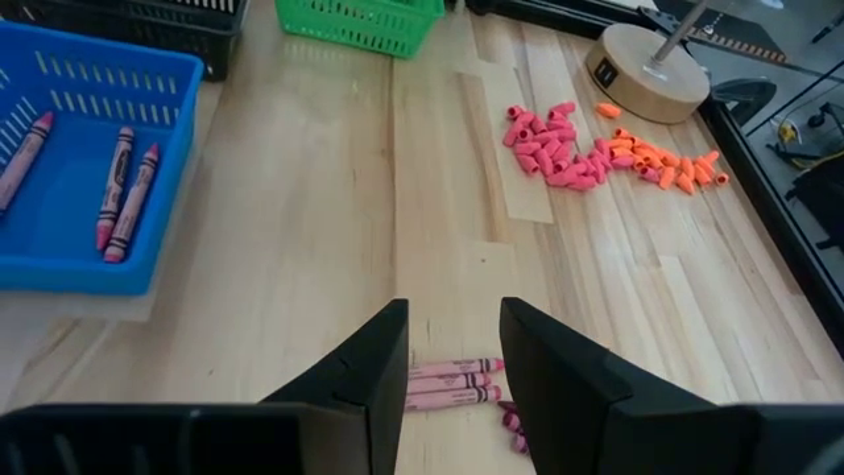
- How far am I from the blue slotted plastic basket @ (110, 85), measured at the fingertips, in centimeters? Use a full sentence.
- The gap from the gripper tips to the blue slotted plastic basket @ (110, 85) is around 28.7 cm.
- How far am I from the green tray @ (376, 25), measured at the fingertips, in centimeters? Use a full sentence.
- The gap from the gripper tips to the green tray @ (376, 25) is around 35.9 cm.
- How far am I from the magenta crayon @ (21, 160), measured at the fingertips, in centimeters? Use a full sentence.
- The gap from the gripper tips to the magenta crayon @ (21, 160) is around 28.9 cm.
